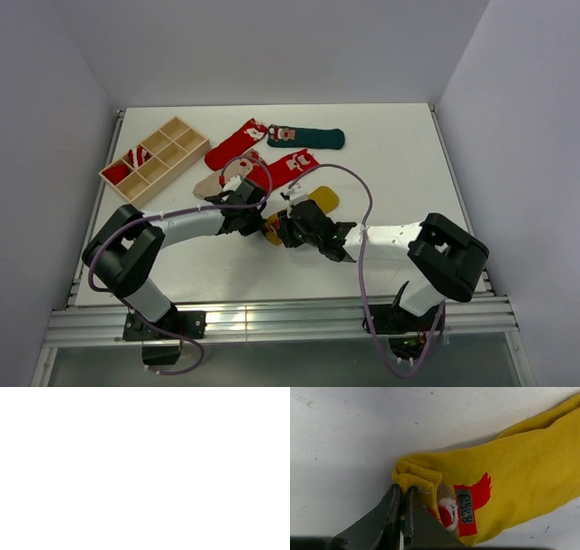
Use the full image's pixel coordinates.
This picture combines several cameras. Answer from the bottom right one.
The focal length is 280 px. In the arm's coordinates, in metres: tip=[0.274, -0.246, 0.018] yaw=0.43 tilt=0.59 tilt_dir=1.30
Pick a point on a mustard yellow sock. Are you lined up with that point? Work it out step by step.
Mustard yellow sock: pixel (543, 465)
Where the gripper would land: (399, 483)
Error right in the picture: about 0.098 m
Error up in the picture: about -0.001 m
Picture right, in the arm's axes = (cos(yaw), sin(yaw)) = (cos(0.43), sin(0.43)) = (0.909, 0.417)
Picture up, in the arm's axes = (-sin(yaw), cos(yaw)) = (-0.417, 0.909)
Move = error right * picture right + error up * picture up = 0.098 * (0.909, 0.417) + (-0.001) * (-0.417, 0.909) = (0.089, 0.040) m
New position = tip + move = (0.274, -0.246) + (0.089, 0.040) = (0.363, -0.206) m
Distance to move = sqrt(0.089^2 + 0.040^2) = 0.098 m
Lined up (within 0.02 m)? 0.098 >= 0.02, so no
